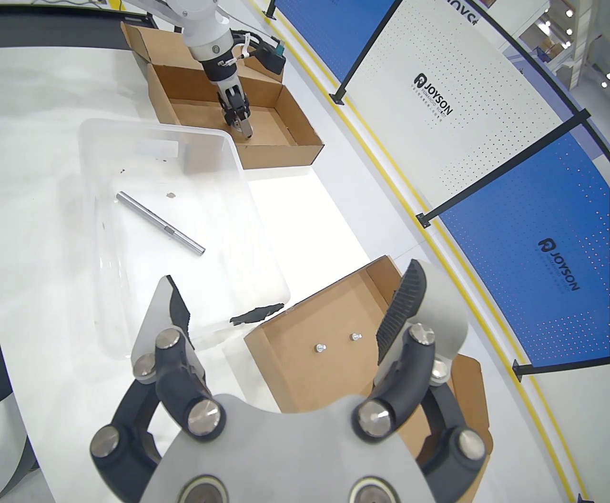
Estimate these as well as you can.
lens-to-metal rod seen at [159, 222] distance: 0.345 meters
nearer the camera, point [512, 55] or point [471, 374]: point [471, 374]
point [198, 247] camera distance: 0.359 meters
